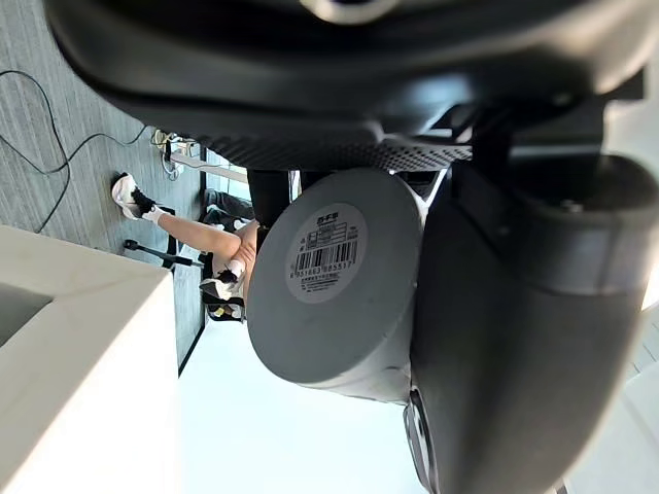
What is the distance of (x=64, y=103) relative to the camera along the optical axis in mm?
979

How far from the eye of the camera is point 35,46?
2.678 feet

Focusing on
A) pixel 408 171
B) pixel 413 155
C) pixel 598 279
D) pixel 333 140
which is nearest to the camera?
pixel 598 279

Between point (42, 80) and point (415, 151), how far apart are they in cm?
130.9

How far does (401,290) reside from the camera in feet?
0.22

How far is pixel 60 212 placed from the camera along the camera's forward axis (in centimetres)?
109.8

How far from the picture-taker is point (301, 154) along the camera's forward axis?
0.09 metres

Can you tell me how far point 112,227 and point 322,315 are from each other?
1743 mm

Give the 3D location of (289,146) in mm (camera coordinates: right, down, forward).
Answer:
(-14, -30, 81)

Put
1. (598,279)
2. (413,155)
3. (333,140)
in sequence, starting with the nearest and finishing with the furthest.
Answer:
(598,279), (333,140), (413,155)

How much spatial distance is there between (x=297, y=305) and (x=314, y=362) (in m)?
0.02

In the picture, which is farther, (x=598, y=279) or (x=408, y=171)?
(x=408, y=171)

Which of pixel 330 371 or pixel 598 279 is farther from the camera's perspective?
pixel 330 371

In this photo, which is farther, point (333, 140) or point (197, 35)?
point (333, 140)

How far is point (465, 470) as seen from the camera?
2.37 inches

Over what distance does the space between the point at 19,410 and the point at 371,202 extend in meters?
0.18

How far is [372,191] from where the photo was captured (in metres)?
0.09

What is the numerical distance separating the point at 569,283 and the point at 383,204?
4.9 cm

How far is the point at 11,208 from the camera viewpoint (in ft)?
2.95

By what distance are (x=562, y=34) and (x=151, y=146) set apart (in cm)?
190.6

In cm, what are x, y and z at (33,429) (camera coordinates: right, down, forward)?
(-13.7, 7.4, 13.0)

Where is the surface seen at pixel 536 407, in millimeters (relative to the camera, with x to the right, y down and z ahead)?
(31, 23, 49)

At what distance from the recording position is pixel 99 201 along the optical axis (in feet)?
4.25
